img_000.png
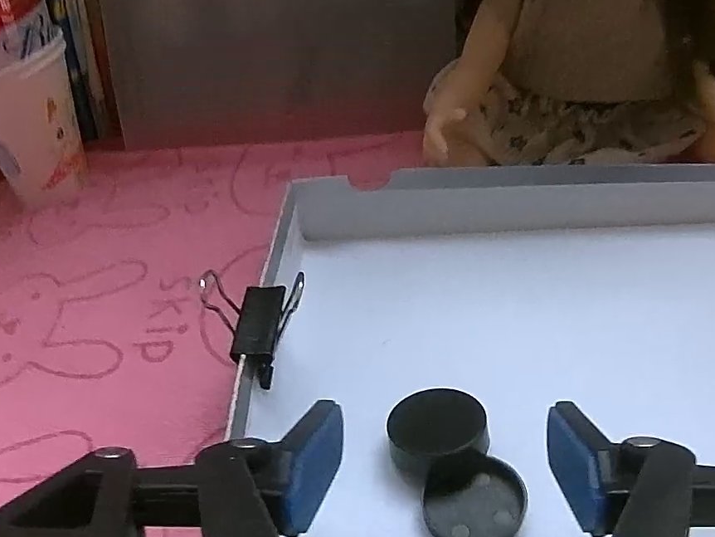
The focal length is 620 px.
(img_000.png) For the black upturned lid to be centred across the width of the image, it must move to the left.
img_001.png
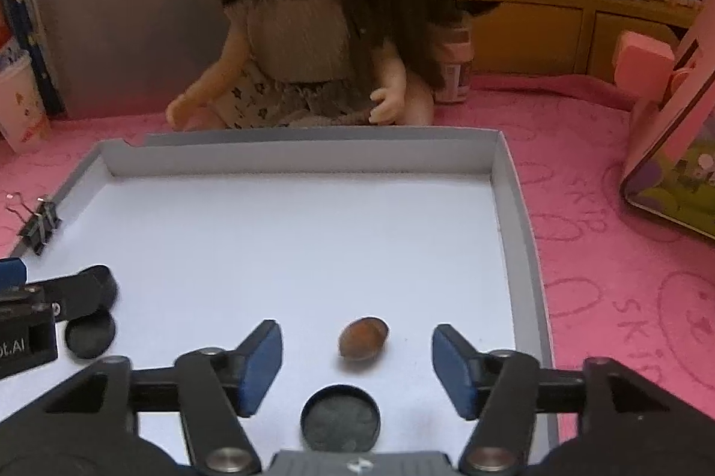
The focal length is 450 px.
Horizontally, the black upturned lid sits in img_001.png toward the left.
